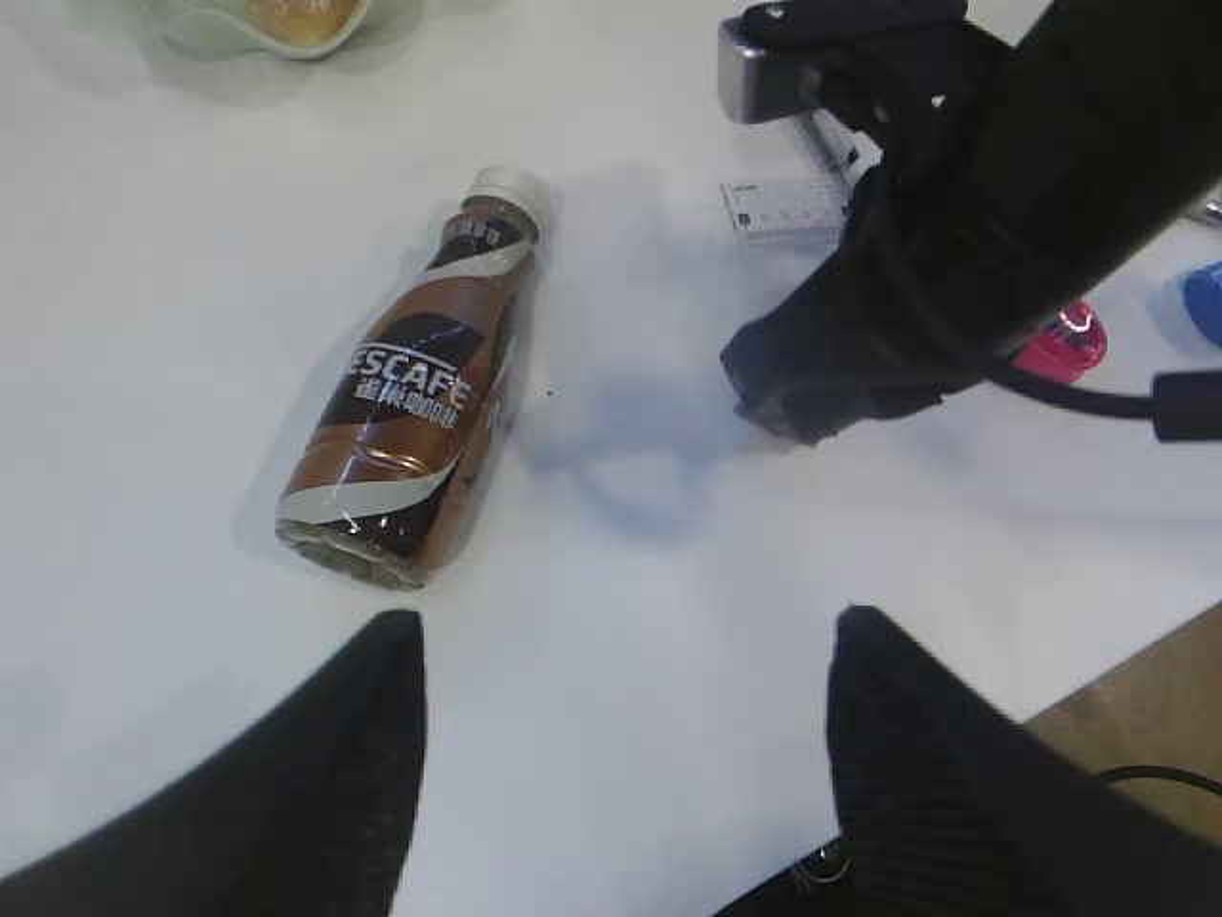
(1) The coffee — how wide is it in reality? Tell me briefly.
Solution: The width across the coffee works out to 53 mm.
(2) Measure longest side of the coffee. Tell me briefly.
Solution: The overall length of the coffee works out to 163 mm.
(3) The coffee — depth? Tell me briefly.
Solution: The camera sees the coffee at a depth of 310 mm.
